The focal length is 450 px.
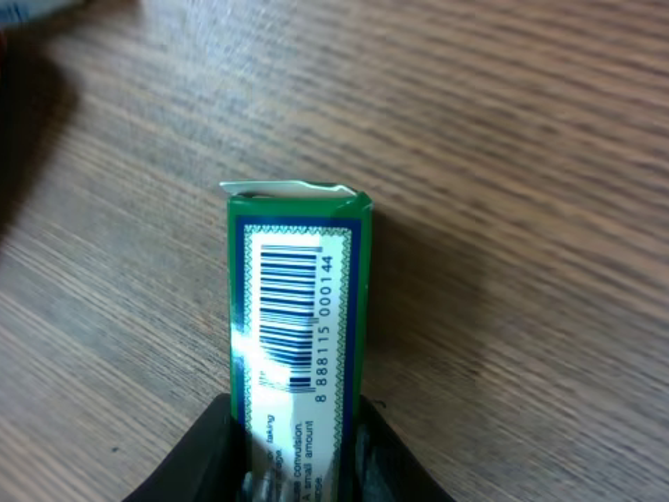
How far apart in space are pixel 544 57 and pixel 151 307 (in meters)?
0.116

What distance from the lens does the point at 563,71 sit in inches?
3.68

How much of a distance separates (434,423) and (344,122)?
0.074 metres

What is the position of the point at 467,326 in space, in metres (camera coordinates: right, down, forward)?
(0.030, 0.017, 0.105)

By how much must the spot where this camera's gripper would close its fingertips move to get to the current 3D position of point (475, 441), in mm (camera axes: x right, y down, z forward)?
(42, 9, 13)

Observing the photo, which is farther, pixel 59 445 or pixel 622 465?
pixel 59 445

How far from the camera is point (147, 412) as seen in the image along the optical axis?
134 mm

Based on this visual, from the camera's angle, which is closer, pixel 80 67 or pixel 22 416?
pixel 80 67

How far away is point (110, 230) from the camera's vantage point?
13.0 cm

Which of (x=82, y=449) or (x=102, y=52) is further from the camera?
(x=82, y=449)

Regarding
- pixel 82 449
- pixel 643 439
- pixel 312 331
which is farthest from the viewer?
pixel 82 449

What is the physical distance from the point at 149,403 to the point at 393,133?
0.106 metres

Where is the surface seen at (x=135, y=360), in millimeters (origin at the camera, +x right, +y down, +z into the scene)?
(-61, 34, 133)

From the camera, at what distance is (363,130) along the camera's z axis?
106 mm

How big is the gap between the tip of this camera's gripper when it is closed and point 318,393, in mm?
24

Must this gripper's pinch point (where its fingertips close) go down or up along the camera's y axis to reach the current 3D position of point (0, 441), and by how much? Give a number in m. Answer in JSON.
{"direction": "down", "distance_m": 0.037}

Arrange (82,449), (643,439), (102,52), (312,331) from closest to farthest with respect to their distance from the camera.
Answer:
(312,331) < (643,439) < (102,52) < (82,449)

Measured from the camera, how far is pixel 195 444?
0.224ft

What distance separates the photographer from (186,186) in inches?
4.74

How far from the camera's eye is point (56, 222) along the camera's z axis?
13.5cm

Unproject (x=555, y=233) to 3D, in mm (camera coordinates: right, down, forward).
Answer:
(45, -4, 98)

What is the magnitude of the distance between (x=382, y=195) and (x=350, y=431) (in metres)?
0.053

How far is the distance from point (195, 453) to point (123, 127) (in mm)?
96

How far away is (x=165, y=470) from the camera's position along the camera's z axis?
0.198ft

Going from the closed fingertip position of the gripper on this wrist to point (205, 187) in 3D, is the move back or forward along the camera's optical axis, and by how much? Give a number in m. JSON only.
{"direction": "forward", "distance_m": 0.025}

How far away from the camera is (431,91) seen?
0.101 meters

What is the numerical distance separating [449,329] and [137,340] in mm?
90
